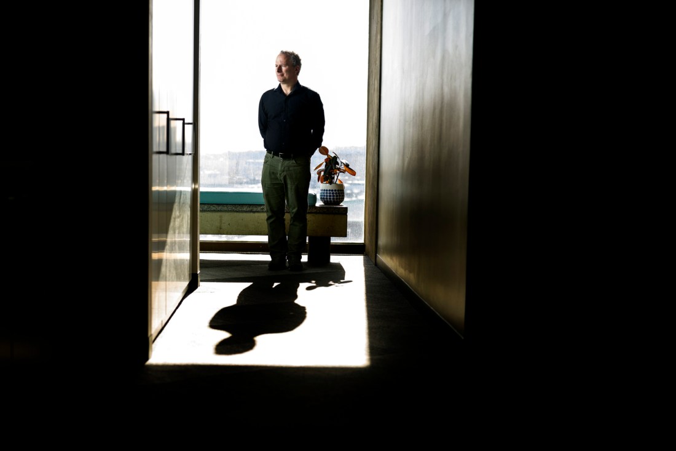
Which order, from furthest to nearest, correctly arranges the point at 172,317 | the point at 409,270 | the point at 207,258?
1. the point at 207,258
2. the point at 409,270
3. the point at 172,317

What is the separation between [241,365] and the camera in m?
2.69

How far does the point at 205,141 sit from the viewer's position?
6988 mm

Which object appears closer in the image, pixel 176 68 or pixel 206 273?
pixel 176 68

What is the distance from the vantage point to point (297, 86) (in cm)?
562

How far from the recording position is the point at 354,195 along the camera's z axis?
23.3ft

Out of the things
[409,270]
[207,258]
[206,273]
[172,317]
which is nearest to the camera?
[172,317]

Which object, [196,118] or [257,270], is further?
[257,270]

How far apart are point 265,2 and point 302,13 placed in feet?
1.34

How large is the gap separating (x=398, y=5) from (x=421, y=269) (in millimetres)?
2230

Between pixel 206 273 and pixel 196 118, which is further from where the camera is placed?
pixel 206 273

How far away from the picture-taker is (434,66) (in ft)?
11.9

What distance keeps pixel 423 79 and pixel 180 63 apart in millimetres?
1431

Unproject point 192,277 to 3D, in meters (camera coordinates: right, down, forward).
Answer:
(-1.02, 0.37, 4.54)

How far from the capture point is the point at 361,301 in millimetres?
4215

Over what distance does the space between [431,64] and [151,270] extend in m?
1.97

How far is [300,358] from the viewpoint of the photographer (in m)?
2.81

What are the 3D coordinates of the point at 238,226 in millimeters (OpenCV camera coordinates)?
(-996, 12, 6492)

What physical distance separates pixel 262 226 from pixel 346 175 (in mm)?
1199

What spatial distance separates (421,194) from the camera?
13.0 ft

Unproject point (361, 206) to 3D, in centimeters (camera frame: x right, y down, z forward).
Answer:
(25, -21, 713)

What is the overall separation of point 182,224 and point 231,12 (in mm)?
3753

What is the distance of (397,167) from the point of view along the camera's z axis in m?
4.93
